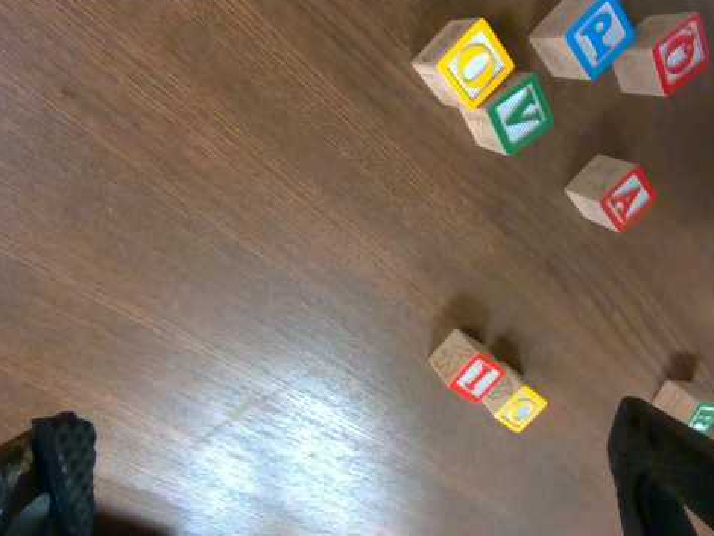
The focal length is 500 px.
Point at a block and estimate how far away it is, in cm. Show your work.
Pixel: (611, 193)
Edge pixels: (586, 167), (637, 217)
Apparent span = sqrt((637 - 586)**2 + (217 - 167)**2) = 71 px
True span ~ 4.1 cm
Depth = focal length * true span / apparent span = 500 * 4.1 / 71 = 28.9 cm
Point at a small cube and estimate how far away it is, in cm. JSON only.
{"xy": [681, 400], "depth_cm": 39.2}
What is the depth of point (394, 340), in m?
0.321
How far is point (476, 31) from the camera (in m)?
0.224
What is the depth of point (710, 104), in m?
0.308
